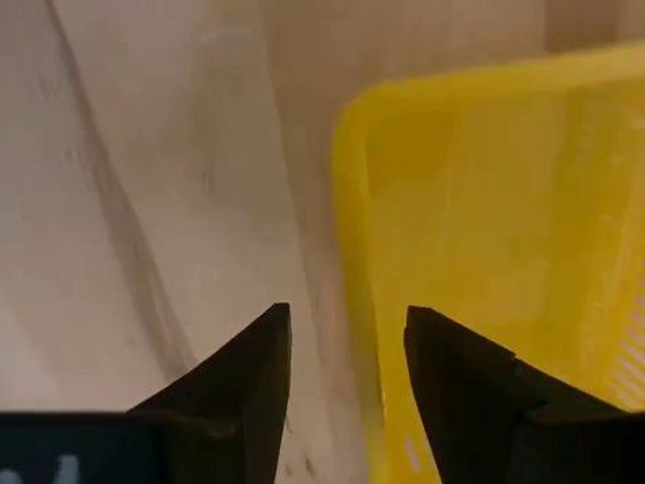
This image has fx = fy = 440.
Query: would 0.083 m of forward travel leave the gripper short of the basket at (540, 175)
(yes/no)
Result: No.
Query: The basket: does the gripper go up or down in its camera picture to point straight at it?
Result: Up.
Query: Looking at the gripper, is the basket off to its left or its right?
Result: Right.
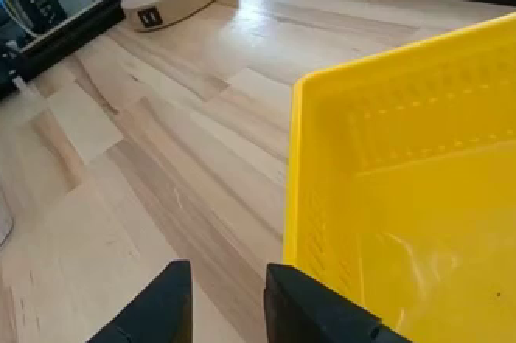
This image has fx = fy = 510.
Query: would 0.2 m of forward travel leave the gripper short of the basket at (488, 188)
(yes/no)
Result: No.
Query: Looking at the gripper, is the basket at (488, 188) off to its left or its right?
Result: Right.
